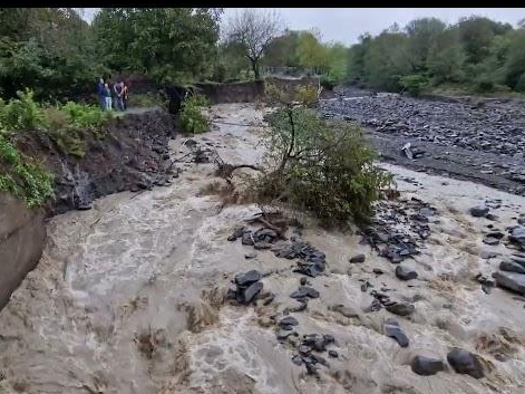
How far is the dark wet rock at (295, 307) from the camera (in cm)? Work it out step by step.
Opposite edges: (284, 310), (307, 307)
Actual span: about 38.3 cm
Span in the image = sqrt((307 - 284)^2 + (310 - 307)^2) = 23 px
Focal length: about 390 px
Distance from the camera = focal length * actual span / span in the image = 390 * 38.3 / 23 = 649.4 cm
